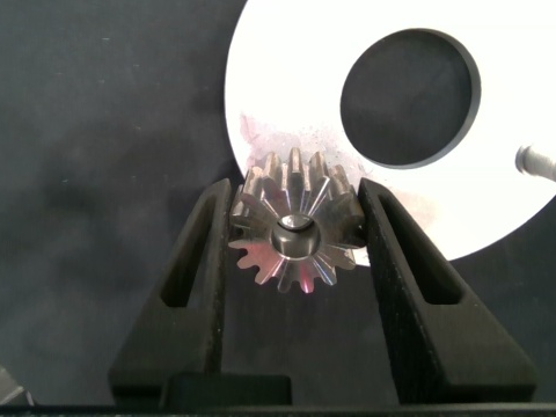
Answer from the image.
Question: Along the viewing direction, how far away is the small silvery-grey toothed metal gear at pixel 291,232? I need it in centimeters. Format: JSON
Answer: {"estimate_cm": 11.7}

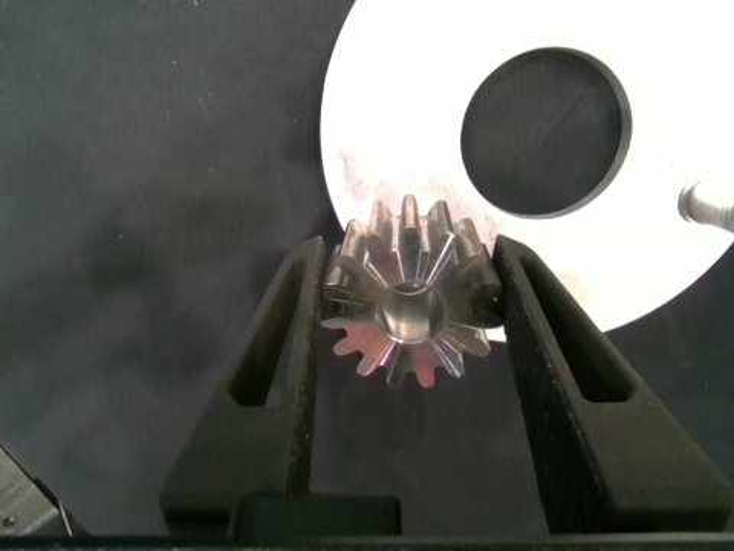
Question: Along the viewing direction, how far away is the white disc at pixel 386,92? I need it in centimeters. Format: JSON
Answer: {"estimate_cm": 15.0}

